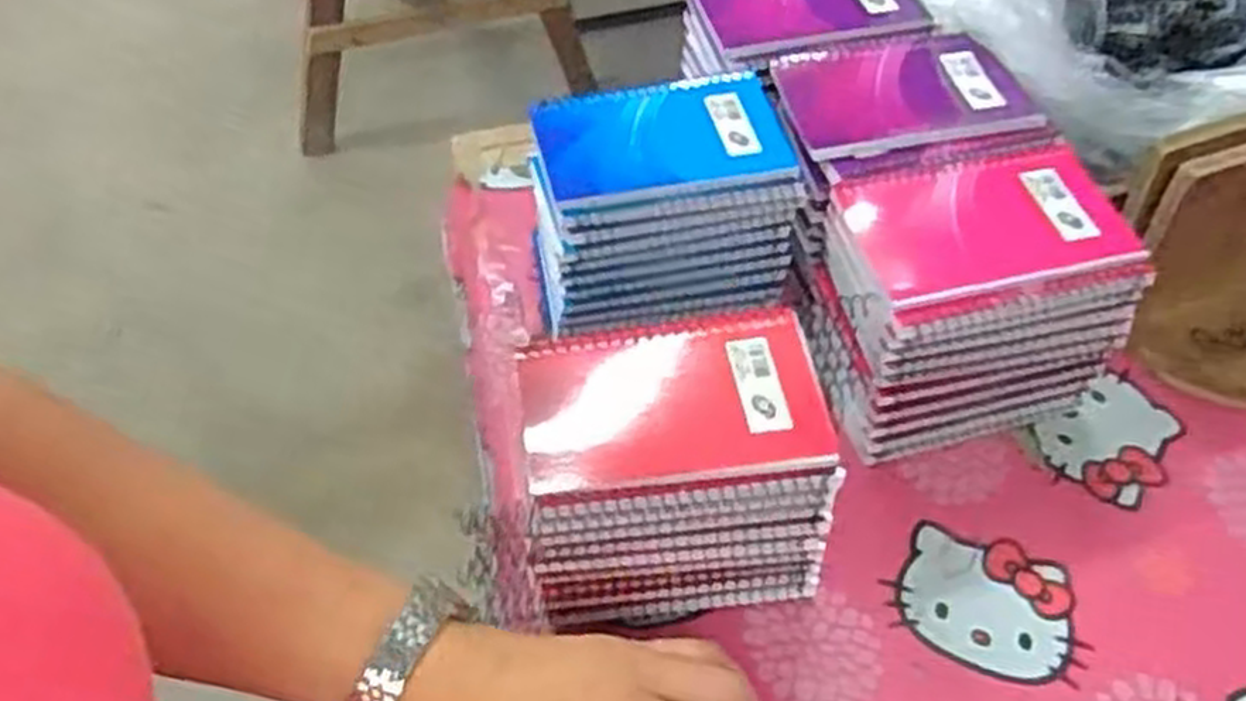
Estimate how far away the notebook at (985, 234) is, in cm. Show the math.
Endpoints: (830, 272), (1142, 242)
Physical size ≈ 15.8 cm
Size in pixels = √((1142 − 830)² + (272 − 242)²) = 313 px
Focal length ≈ 1100 px
Distance = focal length × physical size ÷ size in pixels = 1100 × 15.8 ÷ 313 = 55.5 cm
